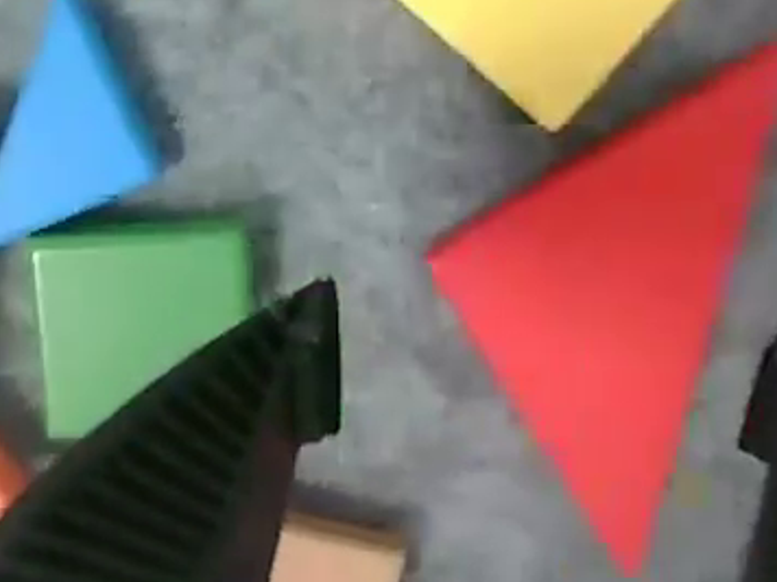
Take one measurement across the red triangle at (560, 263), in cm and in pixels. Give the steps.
Physical span ≈ 4.5 cm
Edge pixels: (454, 231), (717, 311)
Span in pixels = √((717 - 454)² + (311 - 231)²) = 275 px
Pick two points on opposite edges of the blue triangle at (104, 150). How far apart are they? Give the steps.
Physical span ≈ 2.4 cm
Edge pixels: (12, 116), (159, 171)
Span in pixels = √((159 - 12)² + (171 - 116)²) = 157 px
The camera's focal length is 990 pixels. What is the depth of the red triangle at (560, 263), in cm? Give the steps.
Depth = focal length · physical span / span in pixels = 990 · 4.5 / 275 = 16.2 cm
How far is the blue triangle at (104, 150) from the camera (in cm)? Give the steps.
Depth = focal length · physical span / span in pixels = 990 · 2.4 / 157 = 15.1 cm
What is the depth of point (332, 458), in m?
0.177
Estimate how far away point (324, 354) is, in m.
0.109
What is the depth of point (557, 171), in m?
0.163
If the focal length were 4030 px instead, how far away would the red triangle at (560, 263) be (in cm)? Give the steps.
Depth = focal length · physical span / span in pixels = 4030 · 4.5 / 275 = 65.9 cm
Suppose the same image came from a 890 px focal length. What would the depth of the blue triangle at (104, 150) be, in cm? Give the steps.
Depth = focal length · physical span / span in pixels = 890 · 2.4 / 157 = 13.6 cm
